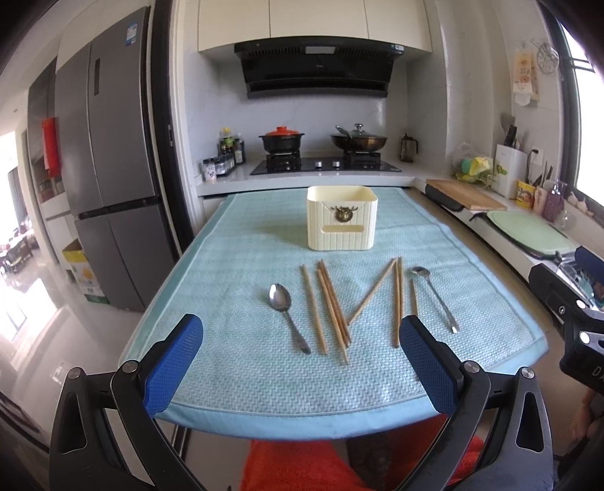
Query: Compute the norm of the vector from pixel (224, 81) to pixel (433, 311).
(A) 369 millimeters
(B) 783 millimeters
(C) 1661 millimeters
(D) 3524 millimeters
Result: (C) 1661 millimeters
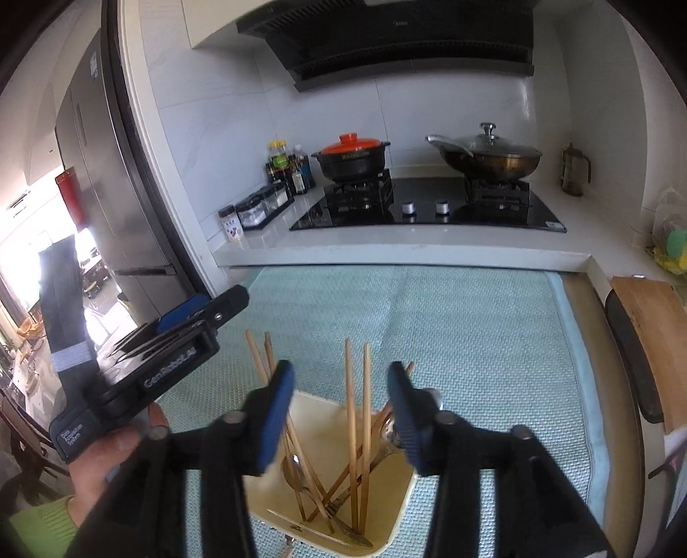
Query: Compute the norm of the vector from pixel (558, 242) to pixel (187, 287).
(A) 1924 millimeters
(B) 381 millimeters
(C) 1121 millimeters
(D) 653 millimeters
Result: (C) 1121 millimeters
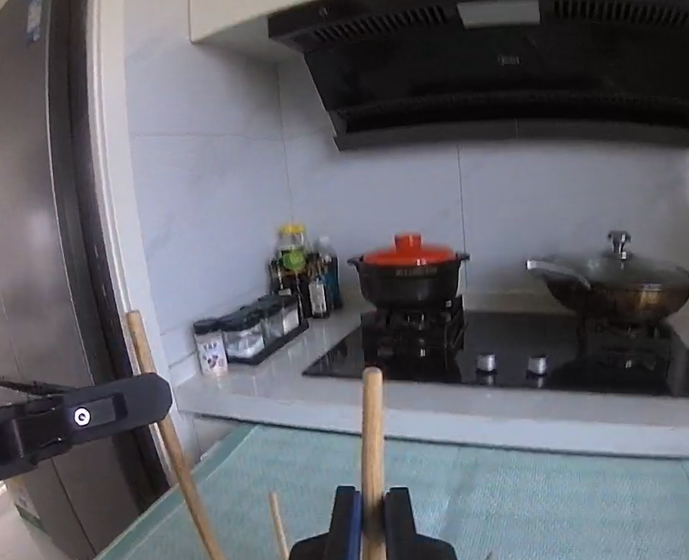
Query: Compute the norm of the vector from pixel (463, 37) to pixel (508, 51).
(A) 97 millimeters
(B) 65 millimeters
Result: (A) 97 millimeters
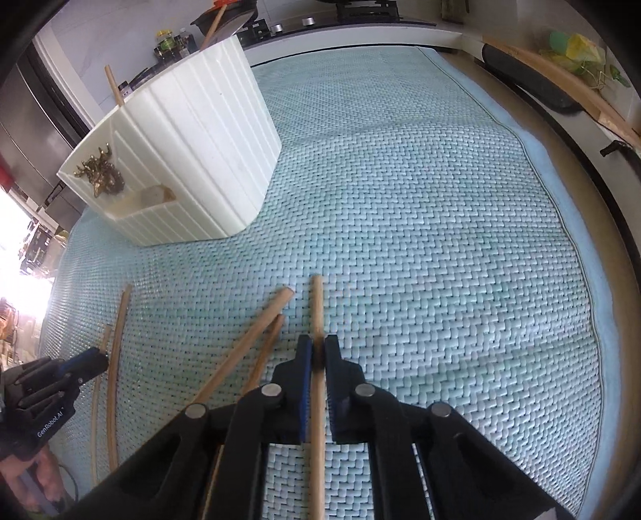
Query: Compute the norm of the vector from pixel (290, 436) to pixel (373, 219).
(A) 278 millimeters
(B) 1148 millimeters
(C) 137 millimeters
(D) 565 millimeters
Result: (C) 137 millimeters
